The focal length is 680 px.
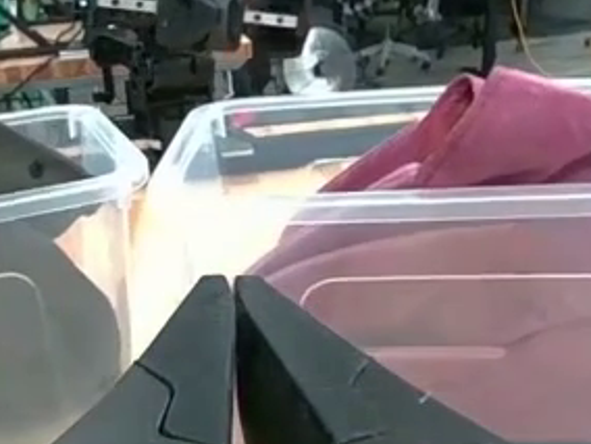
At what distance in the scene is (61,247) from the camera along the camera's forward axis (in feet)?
0.971

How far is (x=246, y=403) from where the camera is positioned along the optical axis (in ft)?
0.308

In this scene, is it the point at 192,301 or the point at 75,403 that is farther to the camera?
the point at 75,403

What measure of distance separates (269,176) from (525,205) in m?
0.198

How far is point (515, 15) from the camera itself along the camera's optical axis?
495.6cm

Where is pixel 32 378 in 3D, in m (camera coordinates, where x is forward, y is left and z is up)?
(0.321, 0.129, -0.077)

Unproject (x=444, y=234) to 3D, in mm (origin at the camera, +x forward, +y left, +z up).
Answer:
(268, -54, -4)

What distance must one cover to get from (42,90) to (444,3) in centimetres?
378.7

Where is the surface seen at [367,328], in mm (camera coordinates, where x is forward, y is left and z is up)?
(283, -27, -42)

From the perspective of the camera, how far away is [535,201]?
0.261 meters

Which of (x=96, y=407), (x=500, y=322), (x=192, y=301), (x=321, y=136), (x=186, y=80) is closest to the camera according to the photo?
(x=96, y=407)

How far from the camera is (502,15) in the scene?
16.139 ft

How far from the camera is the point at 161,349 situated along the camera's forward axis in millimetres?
78

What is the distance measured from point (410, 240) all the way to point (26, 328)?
0.180 metres

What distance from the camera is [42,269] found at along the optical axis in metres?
0.298

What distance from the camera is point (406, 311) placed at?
280 mm

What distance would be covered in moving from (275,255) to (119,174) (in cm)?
8.9

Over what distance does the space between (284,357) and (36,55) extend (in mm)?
1816

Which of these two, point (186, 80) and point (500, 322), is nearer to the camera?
point (500, 322)

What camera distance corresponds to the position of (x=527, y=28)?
5.039m

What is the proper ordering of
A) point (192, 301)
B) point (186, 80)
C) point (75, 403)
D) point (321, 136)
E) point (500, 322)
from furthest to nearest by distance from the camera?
point (186, 80)
point (321, 136)
point (75, 403)
point (500, 322)
point (192, 301)

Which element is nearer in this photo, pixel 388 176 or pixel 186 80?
pixel 388 176

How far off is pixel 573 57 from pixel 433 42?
0.881 meters
